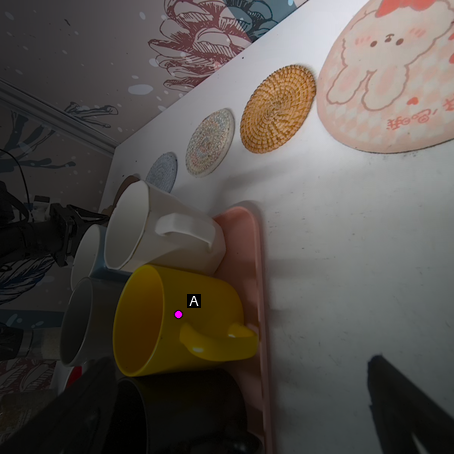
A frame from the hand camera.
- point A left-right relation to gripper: Left
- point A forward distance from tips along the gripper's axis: 8.1 centimeters
